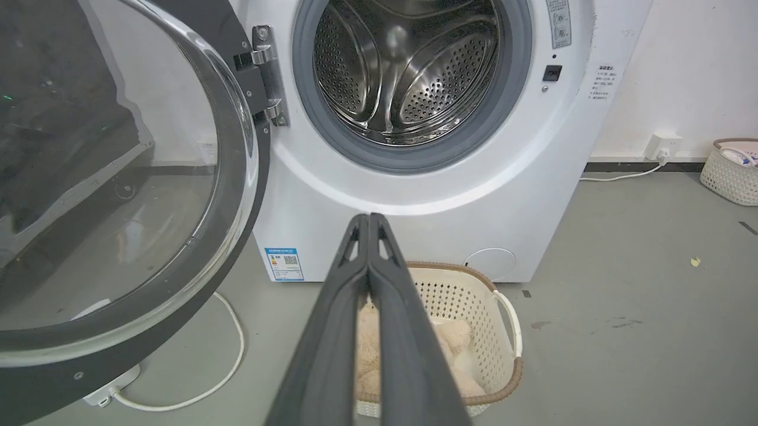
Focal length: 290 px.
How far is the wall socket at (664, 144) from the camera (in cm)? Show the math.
Actual size ~ 10.3 cm
Endpoints: (656, 161), (670, 133)
Size in pixels = sqrt((670 - 656)**2 + (161 - 133)**2) = 31 px
Distance from the camera = focal length * actual size / size in pixels = 290 * 10.3 / 31 = 96.4 cm
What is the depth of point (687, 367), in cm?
52.5
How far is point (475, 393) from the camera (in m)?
0.42
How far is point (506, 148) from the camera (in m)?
0.48
